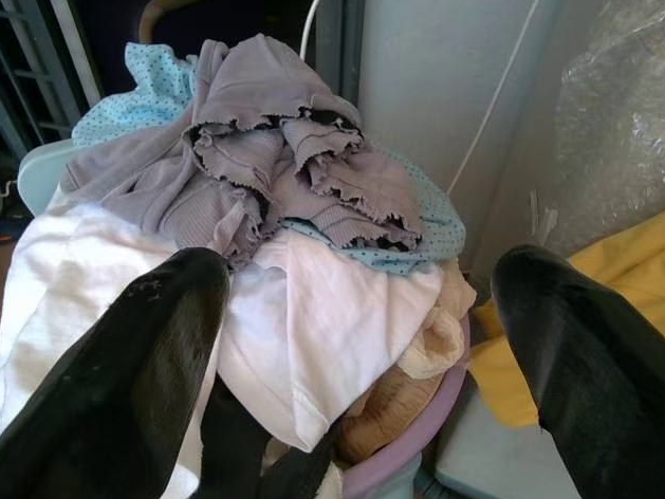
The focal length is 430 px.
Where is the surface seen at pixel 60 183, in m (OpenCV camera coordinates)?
(-0.200, -0.049, 0.320)

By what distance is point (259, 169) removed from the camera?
0.28 meters

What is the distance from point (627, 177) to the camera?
0.31 m

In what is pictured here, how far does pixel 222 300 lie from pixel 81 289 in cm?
20.5

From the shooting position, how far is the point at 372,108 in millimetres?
935

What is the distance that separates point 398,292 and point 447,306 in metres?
0.04

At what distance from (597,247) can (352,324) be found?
222 millimetres

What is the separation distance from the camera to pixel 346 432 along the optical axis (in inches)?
11.39

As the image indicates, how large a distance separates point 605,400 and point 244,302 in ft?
0.75

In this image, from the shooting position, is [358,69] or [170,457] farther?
[358,69]

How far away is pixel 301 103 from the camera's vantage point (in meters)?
0.30

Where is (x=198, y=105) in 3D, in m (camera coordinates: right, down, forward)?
(-0.098, -0.105, 0.315)

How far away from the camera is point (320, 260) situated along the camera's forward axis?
10.74 inches

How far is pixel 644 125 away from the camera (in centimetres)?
29.2

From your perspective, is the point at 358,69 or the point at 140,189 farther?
the point at 358,69

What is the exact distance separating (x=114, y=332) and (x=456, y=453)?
757mm

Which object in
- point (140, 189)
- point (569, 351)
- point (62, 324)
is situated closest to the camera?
point (569, 351)

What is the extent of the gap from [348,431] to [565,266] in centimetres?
23.9

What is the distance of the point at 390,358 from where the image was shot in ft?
0.87

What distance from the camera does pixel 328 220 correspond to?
0.28 metres

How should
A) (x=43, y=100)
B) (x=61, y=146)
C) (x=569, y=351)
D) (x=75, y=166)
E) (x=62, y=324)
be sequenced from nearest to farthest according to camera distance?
(x=569, y=351) → (x=62, y=324) → (x=75, y=166) → (x=61, y=146) → (x=43, y=100)

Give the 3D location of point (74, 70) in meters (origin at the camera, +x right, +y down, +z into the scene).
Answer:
(-0.668, -0.465, 1.123)

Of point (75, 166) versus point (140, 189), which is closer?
point (140, 189)
